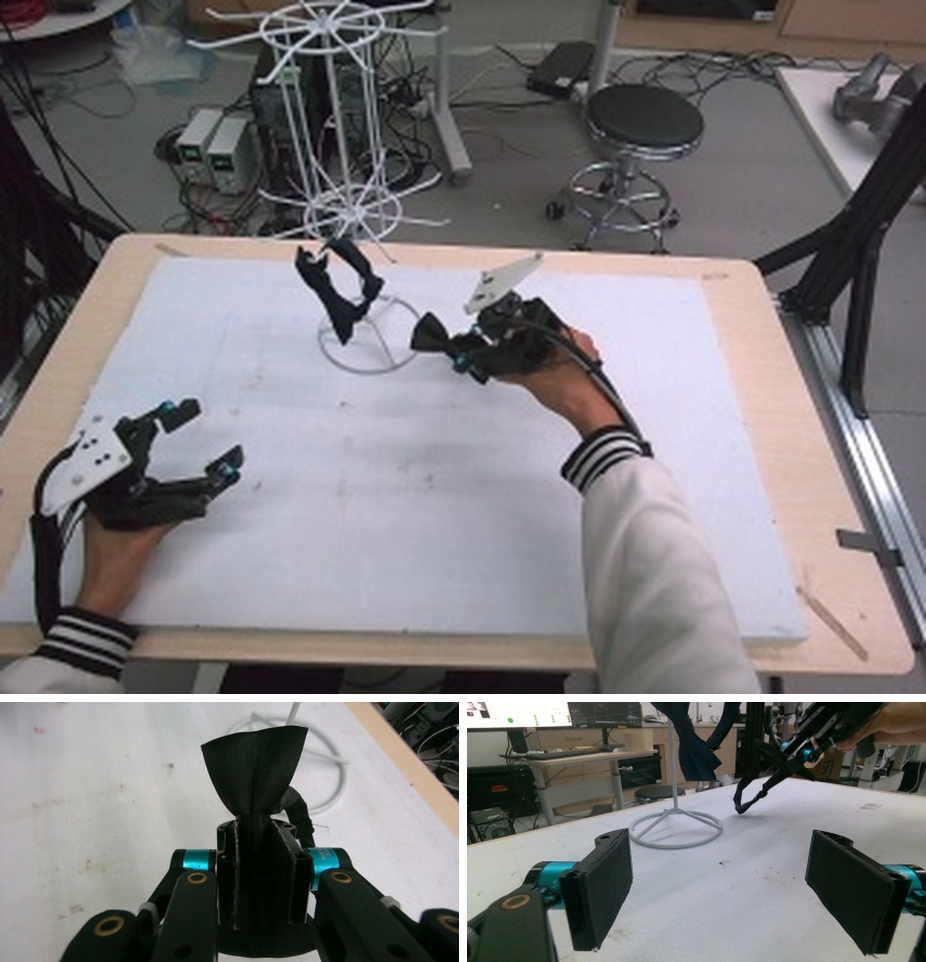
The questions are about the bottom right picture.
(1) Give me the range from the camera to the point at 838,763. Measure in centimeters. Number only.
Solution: 220.5
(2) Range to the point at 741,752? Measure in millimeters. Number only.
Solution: 3613
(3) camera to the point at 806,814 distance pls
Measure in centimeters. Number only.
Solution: 39.8
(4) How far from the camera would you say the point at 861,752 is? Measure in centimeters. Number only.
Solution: 32.2
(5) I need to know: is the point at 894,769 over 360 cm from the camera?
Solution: no
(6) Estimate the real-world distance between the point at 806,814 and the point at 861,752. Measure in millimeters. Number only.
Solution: 118
